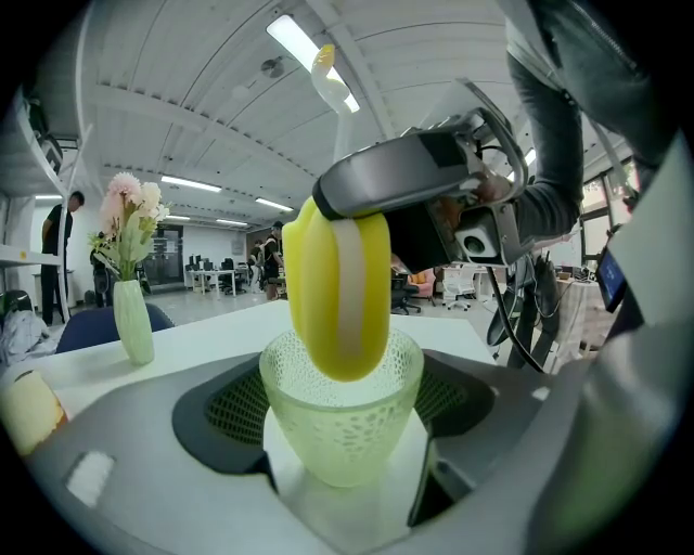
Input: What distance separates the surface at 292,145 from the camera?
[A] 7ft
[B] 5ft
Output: [A] 7ft
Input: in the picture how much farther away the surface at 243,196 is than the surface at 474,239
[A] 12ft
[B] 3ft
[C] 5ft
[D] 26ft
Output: [A] 12ft
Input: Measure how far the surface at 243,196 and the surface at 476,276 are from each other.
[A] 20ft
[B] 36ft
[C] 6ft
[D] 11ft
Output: [A] 20ft
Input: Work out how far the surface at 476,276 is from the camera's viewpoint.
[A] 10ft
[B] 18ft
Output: [A] 10ft
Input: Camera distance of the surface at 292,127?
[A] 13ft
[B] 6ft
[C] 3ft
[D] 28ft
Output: [B] 6ft
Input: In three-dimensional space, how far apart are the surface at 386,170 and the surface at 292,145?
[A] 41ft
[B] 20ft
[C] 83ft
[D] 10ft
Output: [D] 10ft
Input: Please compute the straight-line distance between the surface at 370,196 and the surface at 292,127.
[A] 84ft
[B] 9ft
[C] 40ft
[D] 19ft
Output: [B] 9ft
